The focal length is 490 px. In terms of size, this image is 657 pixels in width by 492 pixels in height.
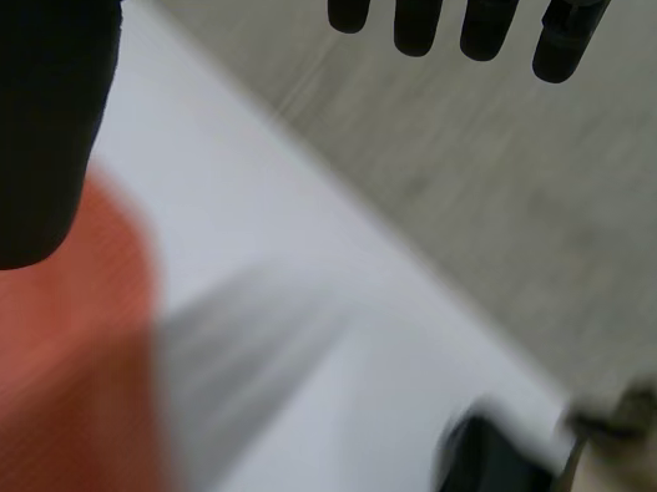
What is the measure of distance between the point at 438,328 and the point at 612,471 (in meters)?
0.266

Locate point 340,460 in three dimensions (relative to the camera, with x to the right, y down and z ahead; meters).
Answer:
(0.008, 0.136, 0.315)

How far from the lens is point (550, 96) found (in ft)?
1.796

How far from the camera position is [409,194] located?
641 millimetres

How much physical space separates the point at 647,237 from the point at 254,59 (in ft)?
1.772

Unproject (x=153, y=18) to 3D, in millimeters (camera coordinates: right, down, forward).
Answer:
(-248, -324, 680)

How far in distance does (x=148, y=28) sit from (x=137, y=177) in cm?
35.7

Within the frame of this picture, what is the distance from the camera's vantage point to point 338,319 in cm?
42.5

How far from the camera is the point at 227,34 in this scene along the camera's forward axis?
0.677m

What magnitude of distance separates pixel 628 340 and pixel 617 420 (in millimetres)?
305

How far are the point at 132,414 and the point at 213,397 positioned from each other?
0.180 feet

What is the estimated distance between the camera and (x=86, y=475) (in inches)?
8.17

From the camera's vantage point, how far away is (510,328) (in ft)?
2.093

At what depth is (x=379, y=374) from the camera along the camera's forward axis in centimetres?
40.6

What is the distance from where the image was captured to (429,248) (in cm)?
64.8

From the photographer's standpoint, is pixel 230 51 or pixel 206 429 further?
pixel 230 51

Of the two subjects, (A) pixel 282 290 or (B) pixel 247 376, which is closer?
(B) pixel 247 376

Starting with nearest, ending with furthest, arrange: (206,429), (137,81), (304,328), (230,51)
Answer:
(206,429) → (304,328) → (137,81) → (230,51)

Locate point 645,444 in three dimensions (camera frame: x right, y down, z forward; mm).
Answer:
(169, 106, 264)

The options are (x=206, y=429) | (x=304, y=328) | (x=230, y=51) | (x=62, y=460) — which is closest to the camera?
(x=62, y=460)

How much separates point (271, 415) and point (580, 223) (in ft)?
1.461

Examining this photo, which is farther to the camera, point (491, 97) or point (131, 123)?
point (491, 97)

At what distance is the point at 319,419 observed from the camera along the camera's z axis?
32.8cm
